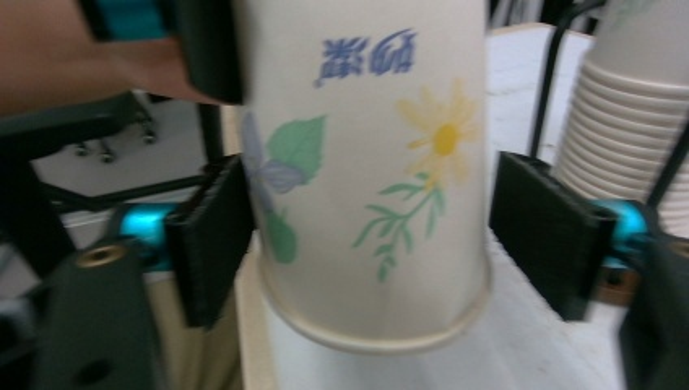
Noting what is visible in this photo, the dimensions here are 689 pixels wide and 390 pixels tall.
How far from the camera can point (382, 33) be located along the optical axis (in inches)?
2.54

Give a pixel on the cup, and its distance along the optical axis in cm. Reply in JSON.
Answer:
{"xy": [366, 163], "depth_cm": 7.4}

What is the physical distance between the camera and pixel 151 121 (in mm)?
2130

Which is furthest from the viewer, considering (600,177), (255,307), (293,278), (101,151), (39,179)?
(101,151)

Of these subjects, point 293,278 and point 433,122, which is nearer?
point 433,122

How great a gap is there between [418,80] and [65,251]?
20.47 inches

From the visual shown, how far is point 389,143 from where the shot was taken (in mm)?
72

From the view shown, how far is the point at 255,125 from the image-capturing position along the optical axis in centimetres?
8.0

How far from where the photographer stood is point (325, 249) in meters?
0.084

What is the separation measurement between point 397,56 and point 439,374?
0.508 ft

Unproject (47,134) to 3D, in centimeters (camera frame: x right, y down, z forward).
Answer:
(-28.6, -5.9, 33.9)

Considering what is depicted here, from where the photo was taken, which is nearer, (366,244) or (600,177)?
(366,244)

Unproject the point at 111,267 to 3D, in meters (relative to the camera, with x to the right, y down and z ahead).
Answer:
(-0.043, 0.013, 0.065)

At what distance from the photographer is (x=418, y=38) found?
2.57 inches

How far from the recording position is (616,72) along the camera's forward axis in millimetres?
150

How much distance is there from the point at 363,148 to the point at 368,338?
0.049m

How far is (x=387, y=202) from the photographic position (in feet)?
0.253

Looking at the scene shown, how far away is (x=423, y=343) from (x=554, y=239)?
4.1 centimetres
